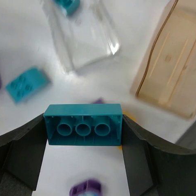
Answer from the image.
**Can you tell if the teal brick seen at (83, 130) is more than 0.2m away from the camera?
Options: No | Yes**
No

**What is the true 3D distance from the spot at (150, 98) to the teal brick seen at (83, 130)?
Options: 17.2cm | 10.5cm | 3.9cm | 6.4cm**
17.2cm

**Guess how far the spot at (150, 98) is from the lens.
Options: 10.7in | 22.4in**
10.7in

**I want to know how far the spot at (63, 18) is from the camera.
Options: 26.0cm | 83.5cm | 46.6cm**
26.0cm

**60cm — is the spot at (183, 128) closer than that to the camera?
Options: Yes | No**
Yes

